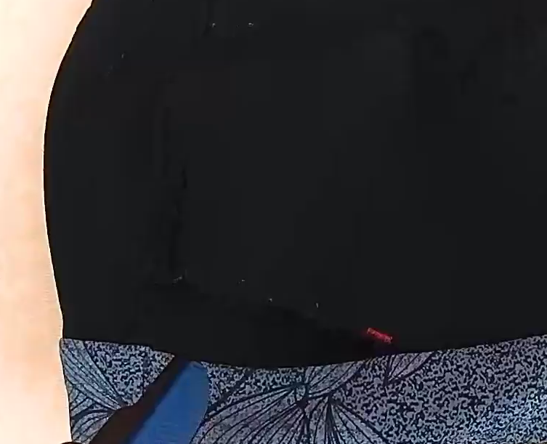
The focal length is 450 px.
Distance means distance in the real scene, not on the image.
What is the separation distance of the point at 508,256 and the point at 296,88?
110 millimetres

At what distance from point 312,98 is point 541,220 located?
0.342 feet

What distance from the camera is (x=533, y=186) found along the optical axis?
14.9 cm

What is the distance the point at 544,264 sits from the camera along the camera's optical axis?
0.474ft

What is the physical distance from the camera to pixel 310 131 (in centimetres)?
17.9

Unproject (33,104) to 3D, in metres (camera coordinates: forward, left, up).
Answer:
(0.249, 0.157, 0.072)

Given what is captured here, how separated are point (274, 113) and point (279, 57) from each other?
1.11 inches

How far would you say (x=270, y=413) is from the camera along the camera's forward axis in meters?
0.163

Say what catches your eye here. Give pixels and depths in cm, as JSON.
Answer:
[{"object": "black pants", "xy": [460, 113], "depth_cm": 16.4}, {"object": "blue leaf-patterned cloth", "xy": [387, 402], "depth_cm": 15.2}, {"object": "small red tag", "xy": [379, 336], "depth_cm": 16.0}]

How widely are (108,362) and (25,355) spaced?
90mm

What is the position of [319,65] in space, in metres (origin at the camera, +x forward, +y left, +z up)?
(0.184, -0.018, 0.067)

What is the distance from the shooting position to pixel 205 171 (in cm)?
18.5

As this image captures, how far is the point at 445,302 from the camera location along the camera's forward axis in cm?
15.5

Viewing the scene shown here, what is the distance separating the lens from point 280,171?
17.8 centimetres

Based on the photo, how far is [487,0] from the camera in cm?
17.1
